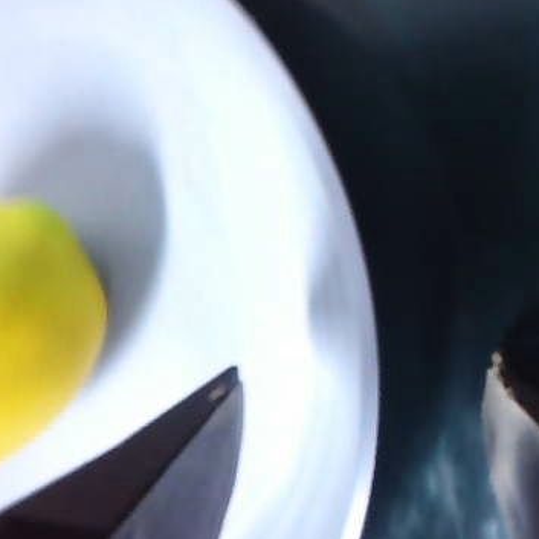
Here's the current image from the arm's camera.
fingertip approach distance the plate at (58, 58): 0.064 metres
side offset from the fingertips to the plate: left 0.073 metres
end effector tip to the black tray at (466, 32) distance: 0.073 metres
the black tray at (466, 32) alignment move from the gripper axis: right 0.018 metres, up 0.064 metres
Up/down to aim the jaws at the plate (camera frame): up
